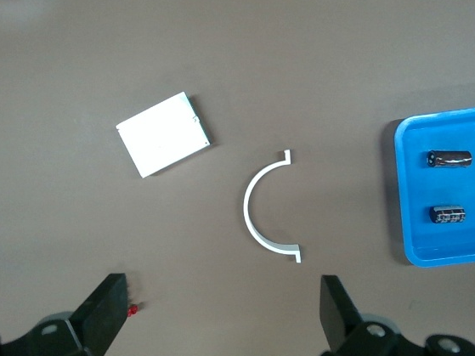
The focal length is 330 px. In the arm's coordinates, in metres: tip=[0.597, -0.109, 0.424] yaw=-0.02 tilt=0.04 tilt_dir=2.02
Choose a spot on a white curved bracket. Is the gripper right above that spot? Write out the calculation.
White curved bracket: pixel (284, 249)
Spot straight below the gripper: (243, 191)
Offset right in the image ~ 0.071 m
Offset up in the image ~ -0.103 m
Image right, in the arm's axes = (cos(yaw), sin(yaw)) = (cos(-0.02), sin(-0.02)) = (1.000, -0.020)
Image up, in the arm's axes = (-sin(yaw), cos(yaw)) = (0.020, 1.000)
Move = offset right * image right + offset up * image up = 0.071 * (1.000, -0.020) + (-0.103) * (0.020, 1.000) = (0.069, -0.104) m
Goal = tip + move = (0.597, -0.109) + (0.069, -0.104) = (0.666, -0.213) m
Length of the move = sqrt(0.069**2 + (-0.104)**2) = 0.125 m
Lined up (within 0.02 m)? 0.125 >= 0.02, so no
